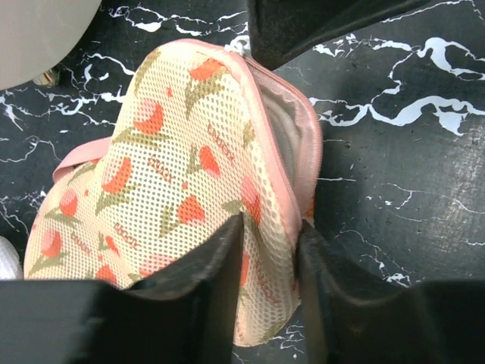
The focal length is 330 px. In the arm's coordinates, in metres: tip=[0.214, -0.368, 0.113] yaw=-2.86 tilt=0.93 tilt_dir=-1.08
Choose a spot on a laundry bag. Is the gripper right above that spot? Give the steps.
Laundry bag: pixel (208, 155)
Where the gripper would land: (268, 226)
Error right in the image ≈ -0.028 m
Error up in the image ≈ 0.032 m
Image right, in the arm's axes = (cos(yaw), sin(yaw)) = (cos(-2.86), sin(-2.86)) = (-0.961, -0.278)
Image up, in the arm's axes = (-sin(yaw), cos(yaw)) = (0.278, -0.961)
Move = error right * image right + error up * image up = -0.028 * (-0.961, -0.278) + 0.032 * (0.278, -0.961) = (0.036, -0.023) m
New position = tip + move = (0.214, -0.368) + (0.036, -0.023) = (0.250, -0.391) m
Length of the move = sqrt(0.036^2 + (-0.023)^2) = 0.043 m
Lined up (within 0.02 m)? 0.043 >= 0.02, so no
